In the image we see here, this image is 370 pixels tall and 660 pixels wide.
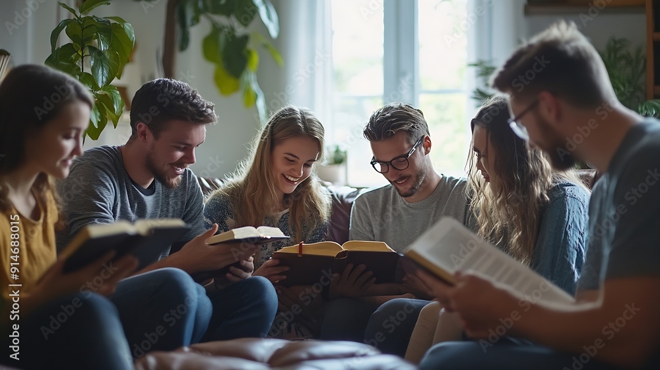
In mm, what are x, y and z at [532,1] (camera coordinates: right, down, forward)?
(1227, -1111, 3602)

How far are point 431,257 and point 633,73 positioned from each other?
9.30 feet

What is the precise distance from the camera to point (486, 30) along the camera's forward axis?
3.61 meters

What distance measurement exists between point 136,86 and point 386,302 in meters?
2.48

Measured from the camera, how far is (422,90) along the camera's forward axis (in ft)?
12.6

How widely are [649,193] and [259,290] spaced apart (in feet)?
3.93

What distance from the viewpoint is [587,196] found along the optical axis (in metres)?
1.80

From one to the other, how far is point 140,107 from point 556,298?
1.47 metres

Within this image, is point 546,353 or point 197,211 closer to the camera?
point 546,353

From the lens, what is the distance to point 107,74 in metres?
2.51

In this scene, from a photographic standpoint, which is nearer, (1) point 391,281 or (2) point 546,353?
(2) point 546,353

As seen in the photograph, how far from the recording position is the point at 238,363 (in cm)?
123

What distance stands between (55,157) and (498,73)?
104 centimetres

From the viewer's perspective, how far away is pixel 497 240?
6.29 ft

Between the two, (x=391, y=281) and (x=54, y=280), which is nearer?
(x=54, y=280)

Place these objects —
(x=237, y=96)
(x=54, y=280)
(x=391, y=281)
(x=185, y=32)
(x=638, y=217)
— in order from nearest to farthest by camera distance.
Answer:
1. (x=638, y=217)
2. (x=54, y=280)
3. (x=391, y=281)
4. (x=185, y=32)
5. (x=237, y=96)

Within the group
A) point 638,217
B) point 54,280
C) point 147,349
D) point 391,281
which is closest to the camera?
point 638,217

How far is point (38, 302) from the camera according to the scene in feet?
4.20

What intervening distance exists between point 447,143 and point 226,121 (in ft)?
4.77

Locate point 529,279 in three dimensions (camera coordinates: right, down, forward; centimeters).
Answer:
(42, 20, 124)

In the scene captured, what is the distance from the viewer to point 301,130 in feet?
7.46

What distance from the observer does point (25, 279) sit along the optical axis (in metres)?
1.35

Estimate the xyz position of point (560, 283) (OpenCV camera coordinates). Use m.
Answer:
(0.63, 0.27, 1.62)
